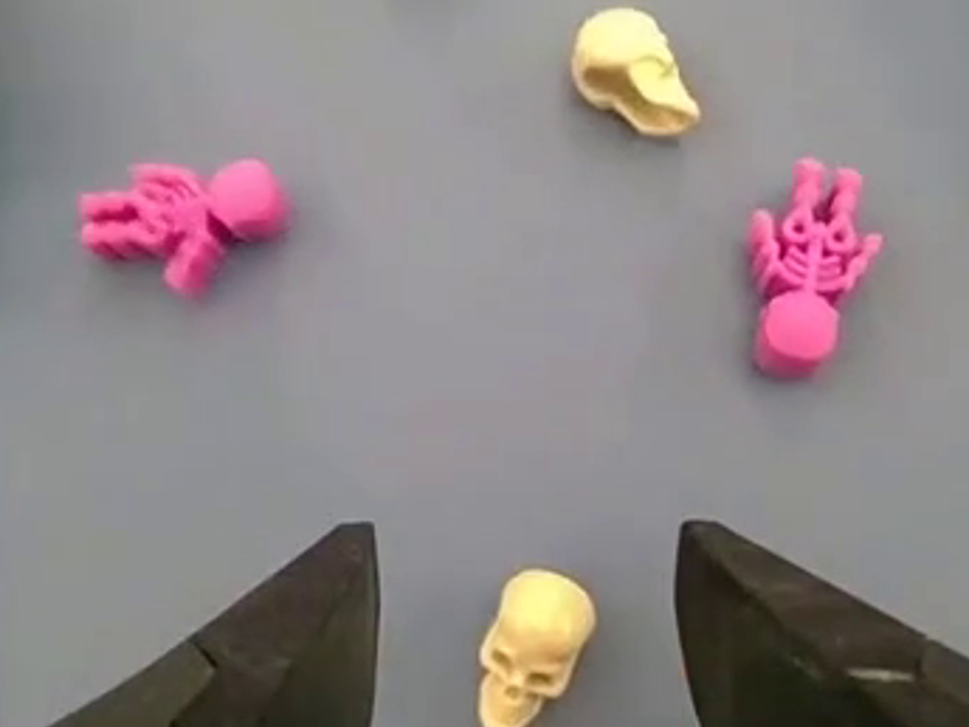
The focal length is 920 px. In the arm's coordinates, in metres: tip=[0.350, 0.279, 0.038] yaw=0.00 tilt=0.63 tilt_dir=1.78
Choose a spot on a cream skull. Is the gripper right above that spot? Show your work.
Cream skull: at (545, 624)
Where the gripper would land: (546, 586)
Offset right in the picture ≈ 0.000 m
Offset up in the picture ≈ -0.005 m
Picture right, in the arm's axes = (cos(yaw), sin(yaw)) = (cos(0.00), sin(0.00)) = (1.000, 0.000)
Picture up, in the arm's axes = (-sin(yaw), cos(yaw)) = (0.000, 1.000)
Move = offset right × picture right + offset up × picture up = 0.000 × (1.000, 0.000) + (-0.005) × (0.000, 1.000) = (0.000, -0.005) m
Target = tip + move = (0.350, 0.279) + (0.000, -0.005) = (0.350, 0.274) m
Distance to move = √(0.000² + (-0.005)²) = 0.005 m
Lined up (within 0.02 m)? 0.005 < 0.02, so yes
